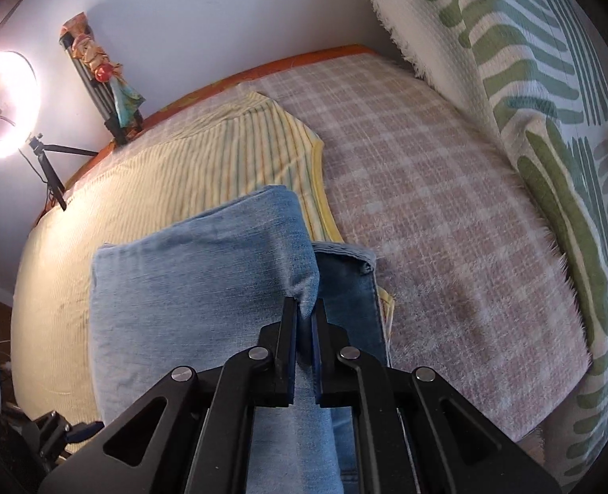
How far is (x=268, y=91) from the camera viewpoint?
1.070 feet

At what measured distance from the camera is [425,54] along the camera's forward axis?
0.824 feet

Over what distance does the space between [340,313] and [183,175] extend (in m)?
0.248

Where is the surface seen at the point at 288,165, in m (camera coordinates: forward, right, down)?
(0.236, -0.015, -0.080)

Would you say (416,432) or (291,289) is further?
(291,289)

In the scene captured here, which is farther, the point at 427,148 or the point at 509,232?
the point at 427,148

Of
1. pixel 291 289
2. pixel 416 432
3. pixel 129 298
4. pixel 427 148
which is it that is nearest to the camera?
pixel 416 432

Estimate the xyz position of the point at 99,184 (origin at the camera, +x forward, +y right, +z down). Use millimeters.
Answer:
(331, -373, -114)

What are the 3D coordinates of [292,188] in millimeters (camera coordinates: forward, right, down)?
(223, -11, -53)

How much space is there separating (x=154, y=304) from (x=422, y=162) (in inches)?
10.32

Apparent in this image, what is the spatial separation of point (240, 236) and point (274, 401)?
0.332ft

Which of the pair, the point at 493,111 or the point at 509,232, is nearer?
the point at 509,232

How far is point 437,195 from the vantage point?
0.652 feet

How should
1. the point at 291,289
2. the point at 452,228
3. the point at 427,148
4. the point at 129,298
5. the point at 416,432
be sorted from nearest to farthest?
1. the point at 416,432
2. the point at 291,289
3. the point at 129,298
4. the point at 452,228
5. the point at 427,148

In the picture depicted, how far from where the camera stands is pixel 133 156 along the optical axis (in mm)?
331

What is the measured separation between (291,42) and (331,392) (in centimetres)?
54.3

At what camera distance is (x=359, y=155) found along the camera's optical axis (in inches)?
9.19

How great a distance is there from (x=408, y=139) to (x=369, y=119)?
54mm

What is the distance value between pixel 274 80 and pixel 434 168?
0.975 ft

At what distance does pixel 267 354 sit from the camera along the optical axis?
0.247 ft

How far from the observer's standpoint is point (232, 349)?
12.8 centimetres

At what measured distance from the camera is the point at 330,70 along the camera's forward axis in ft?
1.077

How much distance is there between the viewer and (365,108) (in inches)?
10.51
